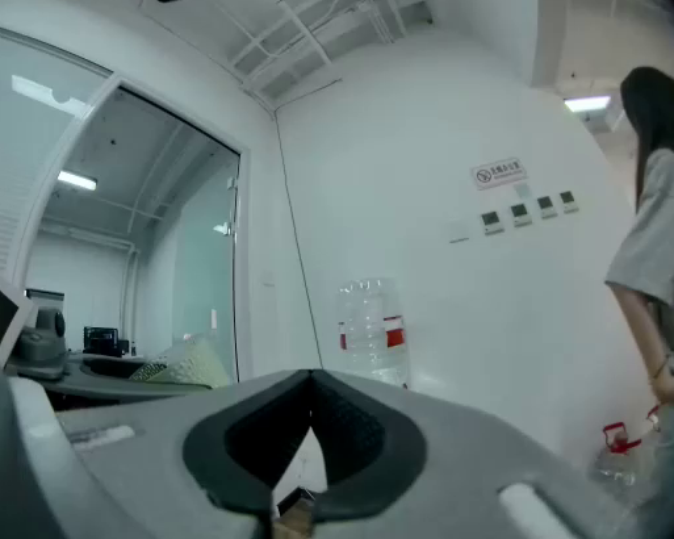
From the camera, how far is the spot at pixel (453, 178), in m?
0.840 metres
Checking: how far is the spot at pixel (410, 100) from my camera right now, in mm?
991 millimetres
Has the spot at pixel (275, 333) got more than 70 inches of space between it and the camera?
nope
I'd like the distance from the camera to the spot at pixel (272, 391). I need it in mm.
78 millimetres
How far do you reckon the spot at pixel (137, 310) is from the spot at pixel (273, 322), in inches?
155.9 inches
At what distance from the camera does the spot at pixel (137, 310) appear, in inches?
108.5 inches
